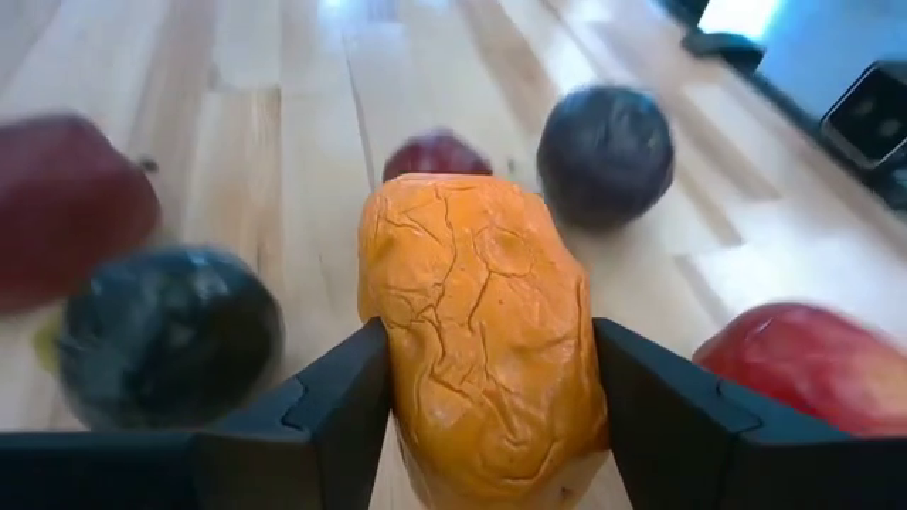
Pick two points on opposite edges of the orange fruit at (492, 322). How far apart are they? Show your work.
Real span: about 4.4 cm
Edges: (388, 338), (590, 308)
Span in pixels = sqrt((590 - 388)^2 + (338 - 308)^2) = 204 px
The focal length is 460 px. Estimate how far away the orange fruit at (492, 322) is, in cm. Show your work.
Depth = focal length * real span / span in pixels = 460 * 4.4 / 204 = 9.9 cm
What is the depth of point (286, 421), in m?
0.059
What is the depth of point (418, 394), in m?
0.087
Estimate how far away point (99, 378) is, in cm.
11.6
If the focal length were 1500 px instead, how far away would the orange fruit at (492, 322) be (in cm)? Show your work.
Depth = focal length * real span / span in pixels = 1500 * 4.4 / 204 = 32.4 cm
